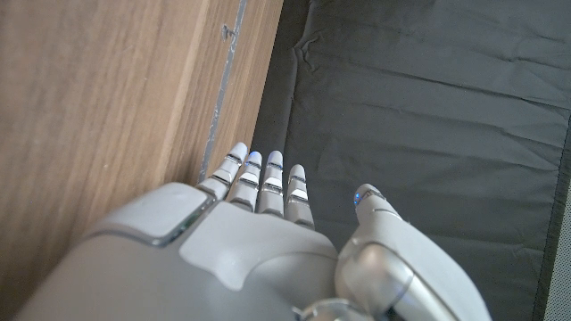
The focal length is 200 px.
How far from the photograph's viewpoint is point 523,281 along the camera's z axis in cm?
52.8

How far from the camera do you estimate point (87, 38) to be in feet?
0.278

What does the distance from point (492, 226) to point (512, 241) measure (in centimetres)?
6.6

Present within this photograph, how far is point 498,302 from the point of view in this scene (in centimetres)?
52.2

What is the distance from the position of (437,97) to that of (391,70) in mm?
140

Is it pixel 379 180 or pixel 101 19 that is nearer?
pixel 101 19

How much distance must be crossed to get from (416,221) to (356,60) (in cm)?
42.0

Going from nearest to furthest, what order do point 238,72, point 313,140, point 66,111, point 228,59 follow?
point 66,111 < point 228,59 < point 238,72 < point 313,140

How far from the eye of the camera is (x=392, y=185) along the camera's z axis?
51.6 cm

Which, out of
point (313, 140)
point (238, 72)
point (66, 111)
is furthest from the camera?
point (313, 140)

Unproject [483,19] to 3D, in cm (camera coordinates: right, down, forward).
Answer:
(52.2, -36.9, 53.3)

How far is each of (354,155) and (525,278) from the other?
0.550 meters

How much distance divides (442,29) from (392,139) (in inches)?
12.10

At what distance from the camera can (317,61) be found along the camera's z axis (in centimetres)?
51.5

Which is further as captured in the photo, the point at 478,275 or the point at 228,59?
the point at 478,275

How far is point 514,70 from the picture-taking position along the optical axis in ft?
1.758

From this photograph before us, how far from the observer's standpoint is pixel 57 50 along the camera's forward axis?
0.075 metres

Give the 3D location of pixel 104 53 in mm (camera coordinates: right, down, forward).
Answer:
(-86, -50, 93)

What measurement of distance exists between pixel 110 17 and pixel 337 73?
50.0 cm

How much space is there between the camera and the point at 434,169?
522 millimetres

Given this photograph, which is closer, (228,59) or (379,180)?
(228,59)

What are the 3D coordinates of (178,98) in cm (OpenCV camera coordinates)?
(-8.8, -5.1, 15.8)

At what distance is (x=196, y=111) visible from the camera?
0.190 meters
